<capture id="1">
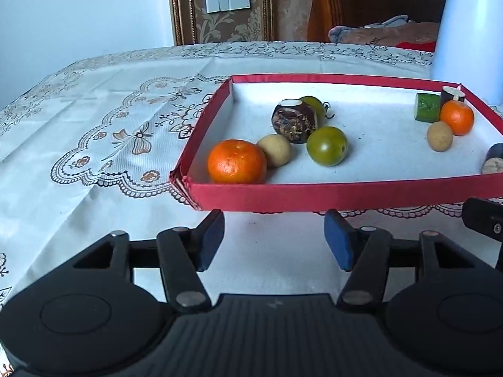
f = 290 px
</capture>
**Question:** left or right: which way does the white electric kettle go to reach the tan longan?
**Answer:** left

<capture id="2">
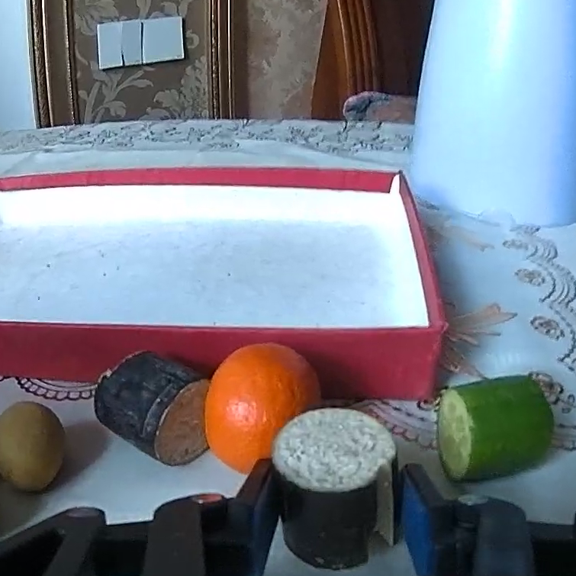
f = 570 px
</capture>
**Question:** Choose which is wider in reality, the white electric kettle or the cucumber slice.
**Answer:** the white electric kettle

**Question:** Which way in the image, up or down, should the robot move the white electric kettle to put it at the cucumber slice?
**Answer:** down

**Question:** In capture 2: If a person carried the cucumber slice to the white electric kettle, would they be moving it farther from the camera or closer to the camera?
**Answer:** farther

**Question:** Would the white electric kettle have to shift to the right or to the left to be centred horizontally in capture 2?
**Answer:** left

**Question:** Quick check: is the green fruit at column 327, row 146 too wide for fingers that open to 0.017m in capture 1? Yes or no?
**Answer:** yes

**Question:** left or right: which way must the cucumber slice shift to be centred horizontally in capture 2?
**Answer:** left

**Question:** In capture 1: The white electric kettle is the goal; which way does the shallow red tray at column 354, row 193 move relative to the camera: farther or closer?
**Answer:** farther

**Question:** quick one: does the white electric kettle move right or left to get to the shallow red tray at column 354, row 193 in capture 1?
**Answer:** left

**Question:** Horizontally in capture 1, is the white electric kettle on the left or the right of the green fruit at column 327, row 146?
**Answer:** right

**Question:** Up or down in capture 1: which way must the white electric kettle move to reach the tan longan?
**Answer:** down

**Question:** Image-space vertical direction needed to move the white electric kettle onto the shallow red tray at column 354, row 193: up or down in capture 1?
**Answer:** down

